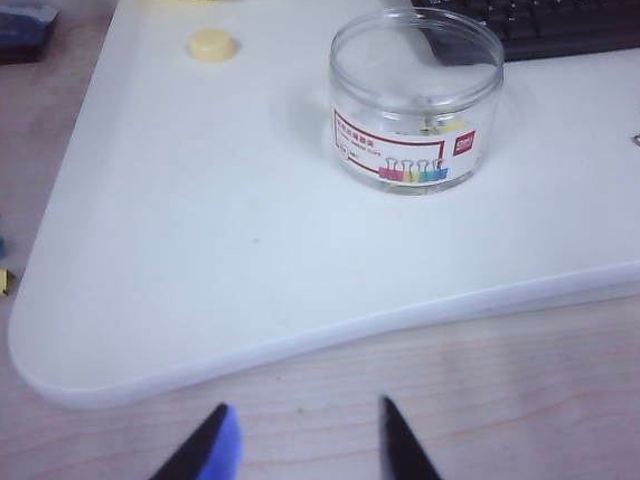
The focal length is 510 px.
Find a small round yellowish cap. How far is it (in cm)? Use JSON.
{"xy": [209, 44], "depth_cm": 40.2}
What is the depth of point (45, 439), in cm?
26.6
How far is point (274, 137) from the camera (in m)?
0.343
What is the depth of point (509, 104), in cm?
36.4
